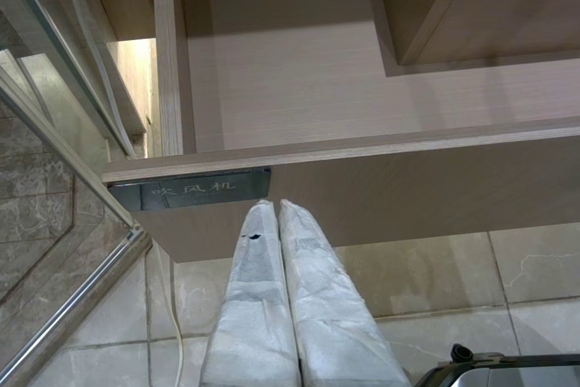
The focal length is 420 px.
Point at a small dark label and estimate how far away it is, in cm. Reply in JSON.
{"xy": [191, 189], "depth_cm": 26.3}
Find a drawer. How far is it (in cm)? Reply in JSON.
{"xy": [404, 178], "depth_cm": 28.8}
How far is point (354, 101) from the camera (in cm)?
47.6
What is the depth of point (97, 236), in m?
0.641
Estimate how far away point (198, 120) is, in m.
0.467
